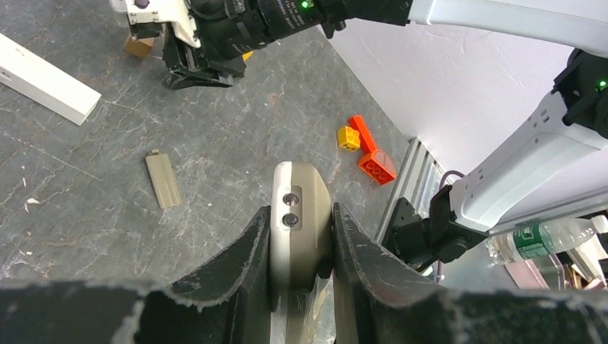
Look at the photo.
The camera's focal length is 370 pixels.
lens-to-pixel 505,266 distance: 869 mm
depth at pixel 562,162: 380 mm
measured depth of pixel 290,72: 606 mm
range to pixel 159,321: 38 mm
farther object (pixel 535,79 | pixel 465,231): Pixel 535,79
